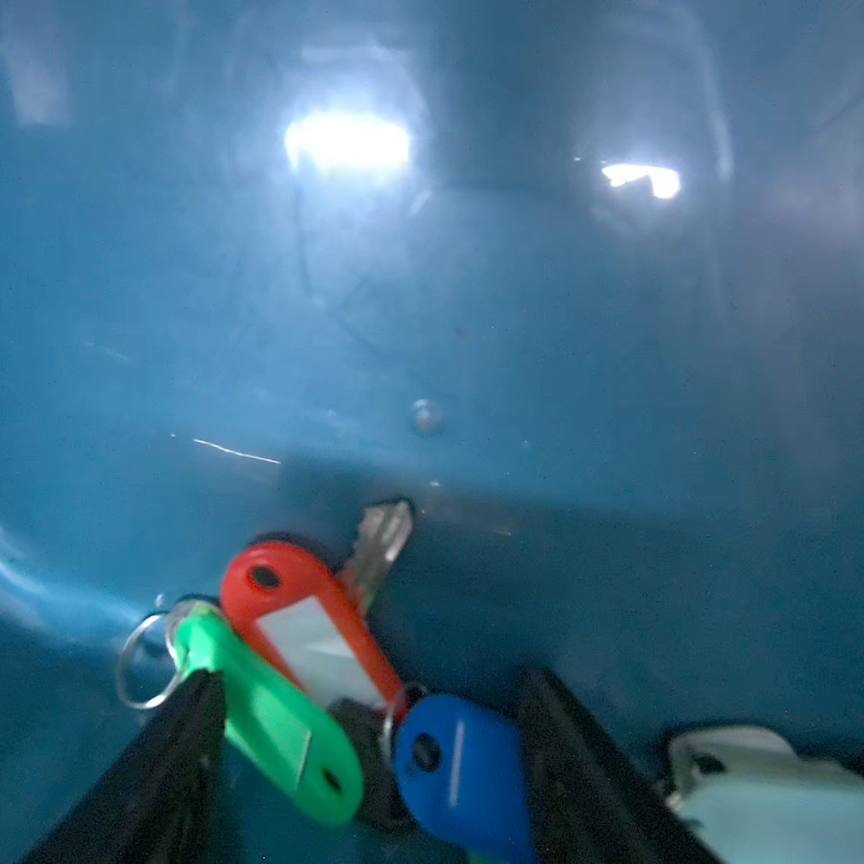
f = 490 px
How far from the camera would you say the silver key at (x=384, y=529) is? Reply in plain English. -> Maybe 8.8 centimeters.
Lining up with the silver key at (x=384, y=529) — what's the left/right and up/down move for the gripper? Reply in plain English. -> Slide 0.1 centimeters to the right and 3.3 centimeters up.
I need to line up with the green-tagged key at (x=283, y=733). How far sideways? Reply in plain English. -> Just about 1.8 centimeters to the left.
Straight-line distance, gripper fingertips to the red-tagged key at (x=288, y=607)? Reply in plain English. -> My estimate: 2.5 centimeters.
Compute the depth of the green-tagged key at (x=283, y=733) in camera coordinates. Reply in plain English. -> 9.6 centimeters from the camera.
